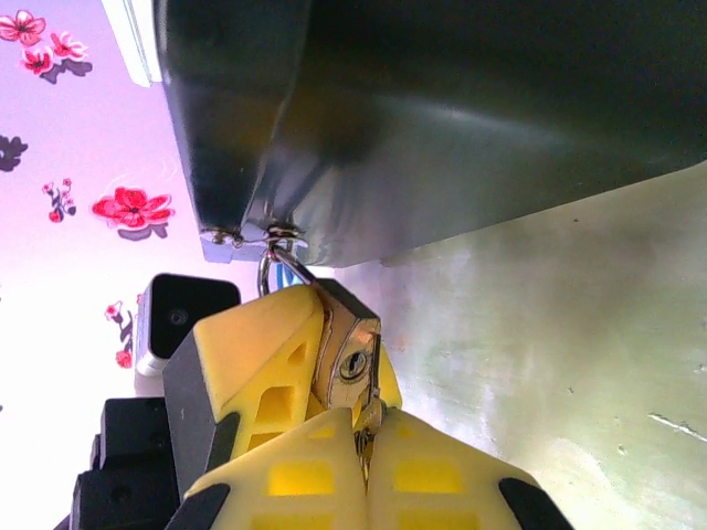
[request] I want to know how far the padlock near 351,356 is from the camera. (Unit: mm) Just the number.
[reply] 113
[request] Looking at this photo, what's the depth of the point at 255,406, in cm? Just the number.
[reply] 11
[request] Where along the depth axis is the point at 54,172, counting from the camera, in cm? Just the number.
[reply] 66
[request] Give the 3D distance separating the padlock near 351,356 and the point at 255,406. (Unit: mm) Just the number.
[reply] 27
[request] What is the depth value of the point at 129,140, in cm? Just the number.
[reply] 69
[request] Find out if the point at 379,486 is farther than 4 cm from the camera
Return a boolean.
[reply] True
